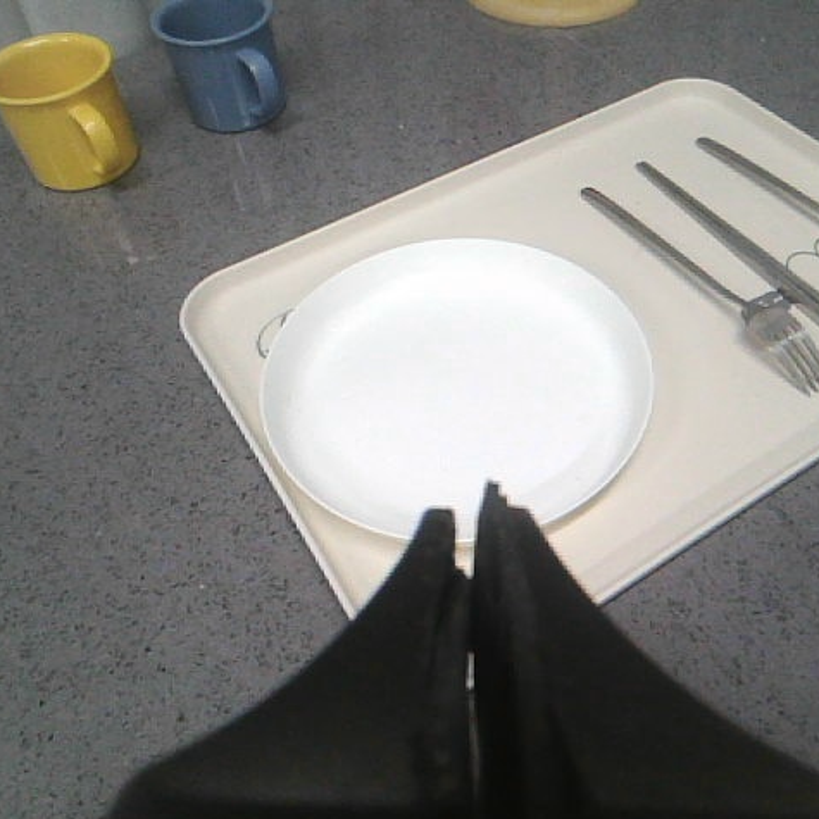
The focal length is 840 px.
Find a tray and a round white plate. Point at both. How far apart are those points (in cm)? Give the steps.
Tray: at (733, 431), depth ≈ 39.1 cm
Round white plate: at (450, 366), depth ≈ 42.0 cm
Difference in the image plane ≈ 13.5 cm
Depth difference = 42.0 − 39.1 = 2.9 cm
Distance = √(difference in the image plane² + depth difference²) = √(13.5² + 2.9²) = 13.8 cm
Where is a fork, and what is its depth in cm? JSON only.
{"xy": [776, 331], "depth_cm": 41.1}
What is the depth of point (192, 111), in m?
0.567
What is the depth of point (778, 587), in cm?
34.3
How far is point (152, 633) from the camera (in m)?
0.342
